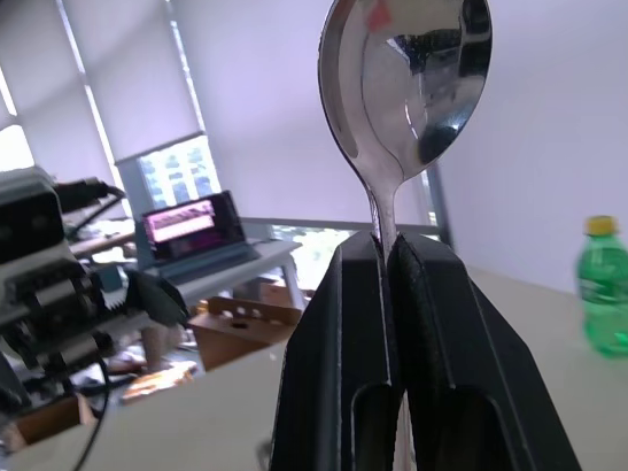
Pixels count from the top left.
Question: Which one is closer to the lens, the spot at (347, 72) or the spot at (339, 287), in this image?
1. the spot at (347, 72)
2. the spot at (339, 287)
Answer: 2. the spot at (339, 287)

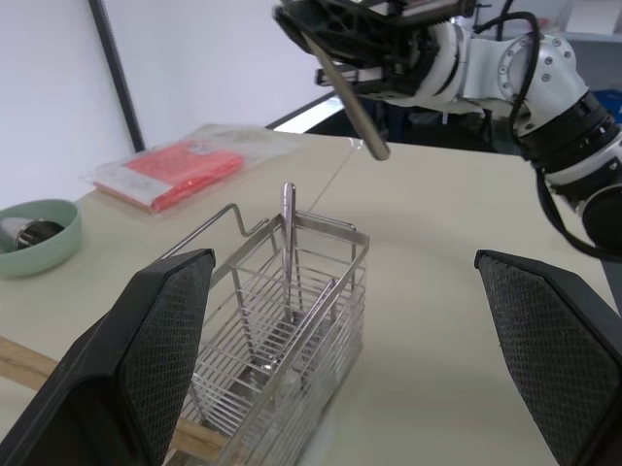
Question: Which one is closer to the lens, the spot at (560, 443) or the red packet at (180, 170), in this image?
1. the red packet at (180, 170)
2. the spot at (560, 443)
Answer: 2. the spot at (560, 443)

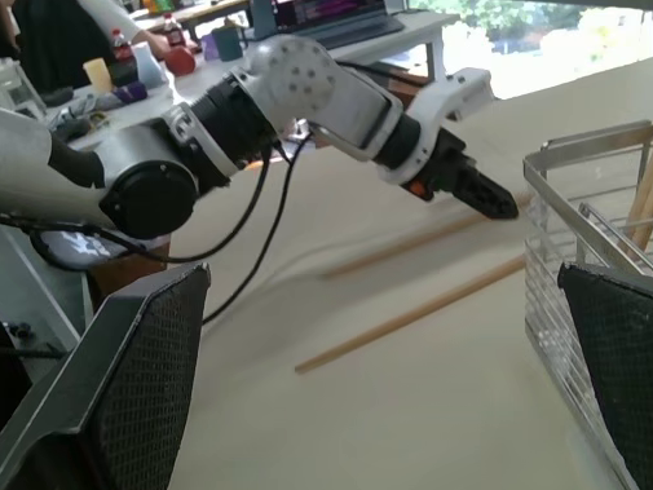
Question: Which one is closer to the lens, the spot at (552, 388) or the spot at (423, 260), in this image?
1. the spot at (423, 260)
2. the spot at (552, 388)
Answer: 2. the spot at (552, 388)

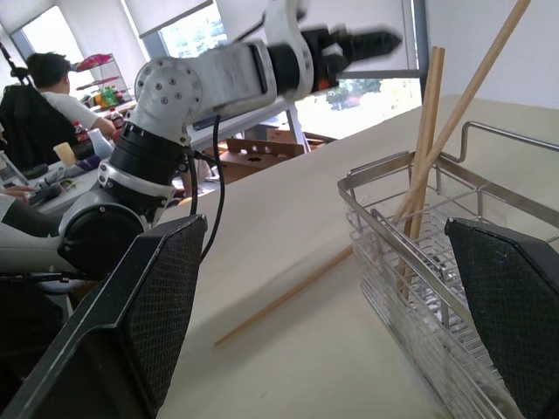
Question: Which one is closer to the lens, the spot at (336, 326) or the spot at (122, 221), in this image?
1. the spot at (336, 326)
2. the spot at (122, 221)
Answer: 2. the spot at (122, 221)

